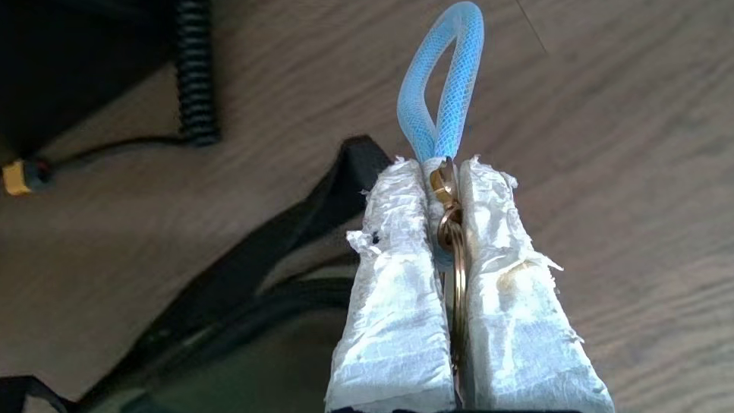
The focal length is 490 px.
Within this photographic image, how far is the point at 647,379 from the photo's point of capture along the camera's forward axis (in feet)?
0.857

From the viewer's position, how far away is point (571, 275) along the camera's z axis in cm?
27.0

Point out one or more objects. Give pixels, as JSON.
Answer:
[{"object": "bag", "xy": [213, 393]}, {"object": "small gold ring", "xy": [451, 234]}]

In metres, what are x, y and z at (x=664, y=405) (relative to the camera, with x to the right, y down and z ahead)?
(0.164, 0.110, 0.259)

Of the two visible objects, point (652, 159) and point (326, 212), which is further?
point (326, 212)

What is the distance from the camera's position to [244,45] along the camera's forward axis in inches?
12.62

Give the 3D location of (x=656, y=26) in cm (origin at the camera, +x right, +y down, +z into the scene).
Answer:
(15.1, -9.4, 24.5)

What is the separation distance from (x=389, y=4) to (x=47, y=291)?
0.345 meters

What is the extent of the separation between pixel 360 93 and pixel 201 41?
0.098m

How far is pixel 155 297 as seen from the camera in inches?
14.67

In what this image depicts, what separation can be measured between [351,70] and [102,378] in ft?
0.991

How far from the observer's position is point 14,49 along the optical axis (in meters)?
0.240

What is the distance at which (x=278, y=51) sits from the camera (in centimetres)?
31.6

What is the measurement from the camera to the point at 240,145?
0.333 m

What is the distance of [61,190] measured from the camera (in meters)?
0.385

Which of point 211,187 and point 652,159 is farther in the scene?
point 211,187

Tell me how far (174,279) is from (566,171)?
27.8cm
